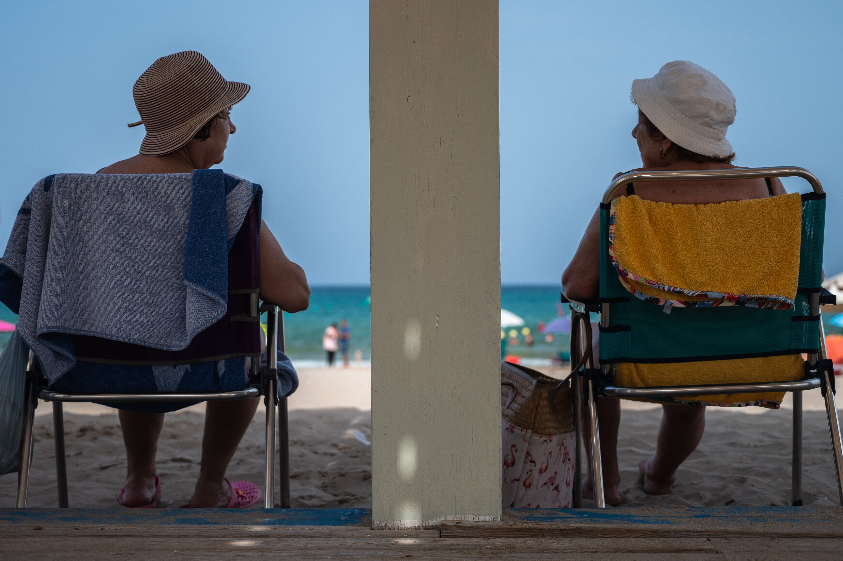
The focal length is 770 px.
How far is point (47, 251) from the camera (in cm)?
172.7
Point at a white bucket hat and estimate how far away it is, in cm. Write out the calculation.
Position in the image: (688, 107)
Endpoints: (647, 77), (732, 150)
Span in pixels = √((732 − 647)² + (150 − 77)²) = 112 px
Physical span ≈ 28.2 cm
Depth = focal length × physical span ÷ span in pixels = 770 × 28.2 ÷ 112 = 193.9 cm
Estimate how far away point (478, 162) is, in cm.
148.1
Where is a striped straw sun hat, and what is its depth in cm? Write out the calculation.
Position in the image: (180, 99)
Endpoints: (140, 150), (217, 71)
Span in pixels = √((217 − 140)² + (150 − 71)²) = 110 px
Physical span ≈ 29.0 cm
Depth = focal length × physical span ÷ span in pixels = 770 × 29.0 ÷ 110 = 203.0 cm
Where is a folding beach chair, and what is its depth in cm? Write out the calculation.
Position in the image: (199, 349)
Endpoints: (22, 443), (282, 321)
Span in pixels = √((282 − 22)² + (443 − 321)²) = 287 px
Physical span ≈ 66.8 cm
Depth = focal length × physical span ÷ span in pixels = 770 × 66.8 ÷ 287 = 179.2 cm
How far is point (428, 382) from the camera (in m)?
1.48
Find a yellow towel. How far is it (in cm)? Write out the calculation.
Position in the image: (708, 250)
Endpoints: (609, 247), (797, 254)
Span in pixels = √((797 − 609)² + (254 − 247)²) = 188 px
Physical span ≈ 42.8 cm
Depth = focal length × physical span ÷ span in pixels = 770 × 42.8 ÷ 188 = 175.3 cm
